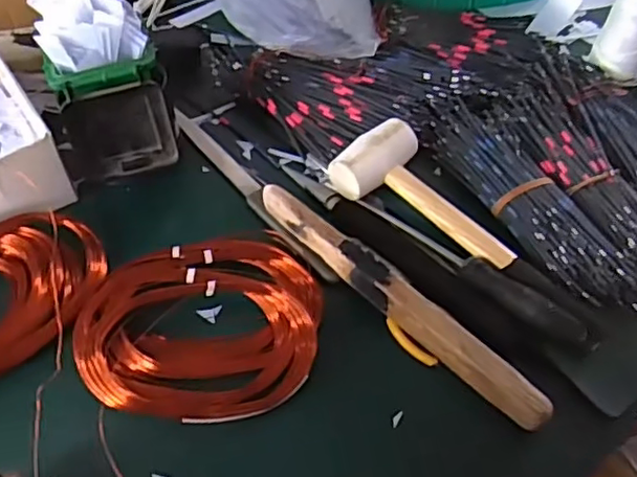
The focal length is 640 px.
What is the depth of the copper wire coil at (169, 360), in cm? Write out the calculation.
Endpoints: (72, 332), (318, 332)
True span ≈ 19.0 cm
Apparent span = 318 - 72 = 246 px
Depth = focal length · true span / apparent span = 640 · 19.0 / 246 = 49.4 cm
